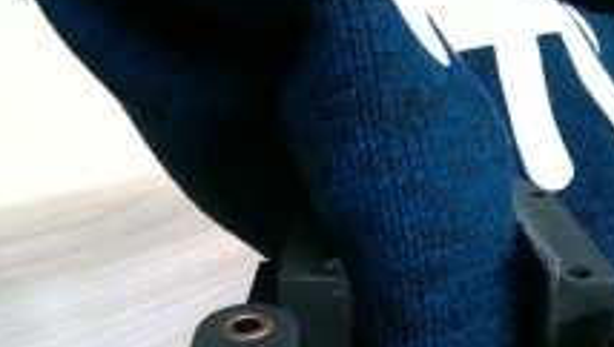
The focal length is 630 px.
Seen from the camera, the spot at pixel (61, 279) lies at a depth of 313 millimeters.
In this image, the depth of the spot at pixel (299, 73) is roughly 82 millimeters.
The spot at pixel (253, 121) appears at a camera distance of 98 millimeters.
